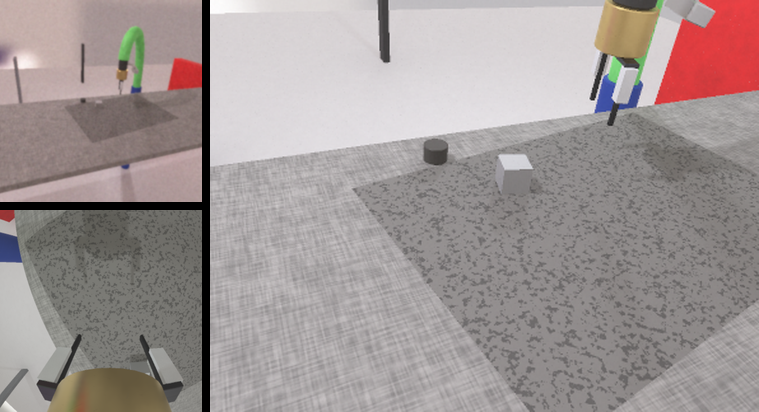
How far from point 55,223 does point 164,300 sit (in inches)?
10.87

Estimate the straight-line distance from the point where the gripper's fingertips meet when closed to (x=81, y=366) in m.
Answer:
0.185

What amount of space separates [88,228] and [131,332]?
22.5 cm

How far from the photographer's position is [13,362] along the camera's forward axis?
63.92 inches

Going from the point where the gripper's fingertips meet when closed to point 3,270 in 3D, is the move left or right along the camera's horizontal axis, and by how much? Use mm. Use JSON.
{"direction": "left", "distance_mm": 1272}

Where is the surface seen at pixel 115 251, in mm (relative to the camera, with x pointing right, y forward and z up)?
(25, 208, 109)

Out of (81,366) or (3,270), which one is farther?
(3,270)

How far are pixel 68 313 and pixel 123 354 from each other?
0.506 feet

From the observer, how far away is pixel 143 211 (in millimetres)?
175

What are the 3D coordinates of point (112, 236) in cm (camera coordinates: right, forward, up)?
(1.9, 20.0, 13.8)

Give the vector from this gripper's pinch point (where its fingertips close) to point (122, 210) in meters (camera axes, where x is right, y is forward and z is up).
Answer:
(0.026, 0.024, 0.229)

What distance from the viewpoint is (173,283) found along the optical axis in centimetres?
20.8

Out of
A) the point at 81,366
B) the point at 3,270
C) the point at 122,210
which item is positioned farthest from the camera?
the point at 3,270

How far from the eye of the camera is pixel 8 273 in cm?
118.0

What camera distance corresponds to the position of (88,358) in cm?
28.2

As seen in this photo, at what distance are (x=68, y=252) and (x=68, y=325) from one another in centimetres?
15.4

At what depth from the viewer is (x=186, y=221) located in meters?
0.164

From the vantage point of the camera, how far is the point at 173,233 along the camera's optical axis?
179 millimetres

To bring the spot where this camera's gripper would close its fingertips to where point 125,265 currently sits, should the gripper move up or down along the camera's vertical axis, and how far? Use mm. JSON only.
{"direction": "up", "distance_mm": 118}

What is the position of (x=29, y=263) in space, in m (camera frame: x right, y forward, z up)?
(-0.162, 0.233, 0.107)

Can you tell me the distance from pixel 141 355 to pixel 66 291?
0.218m

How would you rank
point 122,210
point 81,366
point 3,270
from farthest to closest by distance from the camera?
point 3,270 → point 81,366 → point 122,210

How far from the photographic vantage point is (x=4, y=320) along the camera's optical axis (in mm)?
1390

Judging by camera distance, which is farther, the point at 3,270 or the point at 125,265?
the point at 3,270

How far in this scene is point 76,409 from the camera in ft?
0.110

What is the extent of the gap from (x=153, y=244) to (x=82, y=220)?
0.477 ft
